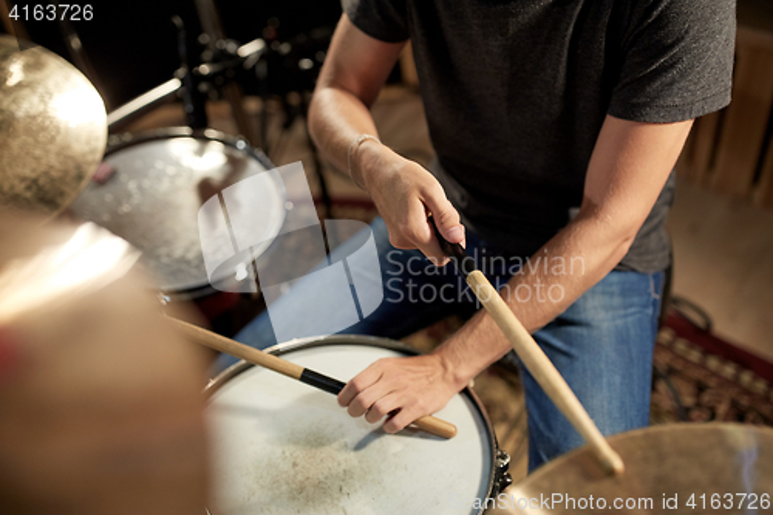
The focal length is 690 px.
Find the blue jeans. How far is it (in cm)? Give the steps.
Location: (569, 339)
Edge pixels: (300, 280), (650, 367)
Size in the image = sqrt((650 - 300)^2 + (367 - 280)^2) = 361 px
Actual size: about 51.3 cm
Depth = focal length * actual size / size in the image = 690 * 51.3 / 361 = 98.1 cm
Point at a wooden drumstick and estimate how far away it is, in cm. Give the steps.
Location: (292, 370)
Edge pixels: (169, 317), (453, 435)
Size in the image = sqrt((453 - 169)^2 + (435 - 317)^2) = 308 px
Actual size: about 36.4 cm
Depth = focal length * actual size / size in the image = 690 * 36.4 / 308 = 81.5 cm
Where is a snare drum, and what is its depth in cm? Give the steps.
Location: (340, 447)
Edge pixels: (211, 422), (504, 469)
Size in the image = sqrt((504 - 211)^2 + (469 - 422)^2) = 297 px
Actual size: about 34.9 cm
Depth = focal length * actual size / size in the image = 690 * 34.9 / 297 = 81.1 cm
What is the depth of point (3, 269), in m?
0.666
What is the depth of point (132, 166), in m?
1.318
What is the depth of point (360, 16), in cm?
103.4
